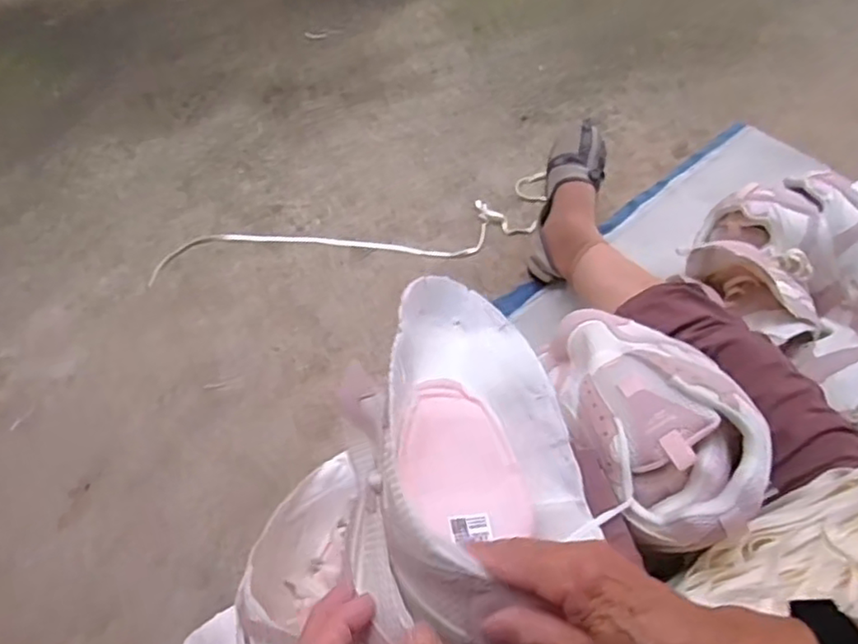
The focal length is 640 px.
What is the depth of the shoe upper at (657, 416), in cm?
52.1
